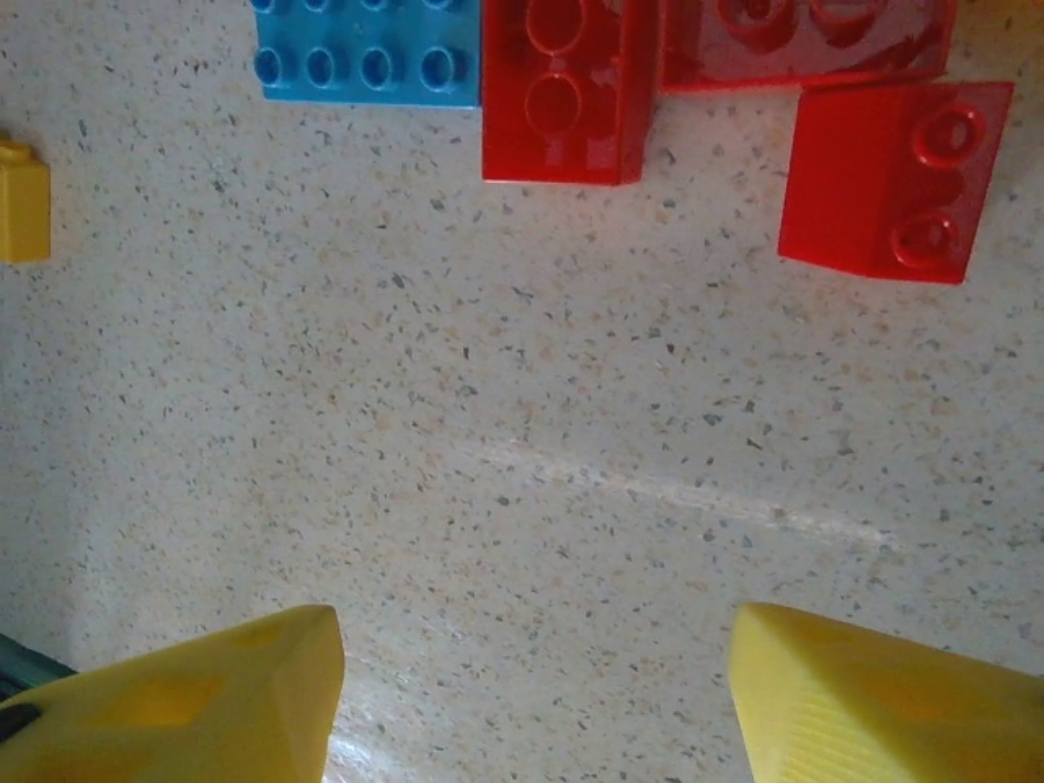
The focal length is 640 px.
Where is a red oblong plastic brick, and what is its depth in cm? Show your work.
Position in the image: (889, 162)
Edge pixels: (791, 159), (988, 187)
Size in pixels = sqrt((988 - 791)^2 + (187 - 159)^2) = 199 px
Actual size: about 3.5 cm
Distance from the camera = focal length * actual size / size in pixels = 640 * 3.5 / 199 = 11.3 cm
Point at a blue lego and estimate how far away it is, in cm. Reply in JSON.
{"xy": [393, 53], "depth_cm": 14.4}
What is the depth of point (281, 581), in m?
0.263
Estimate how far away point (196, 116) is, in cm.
20.0
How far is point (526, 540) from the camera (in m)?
0.202
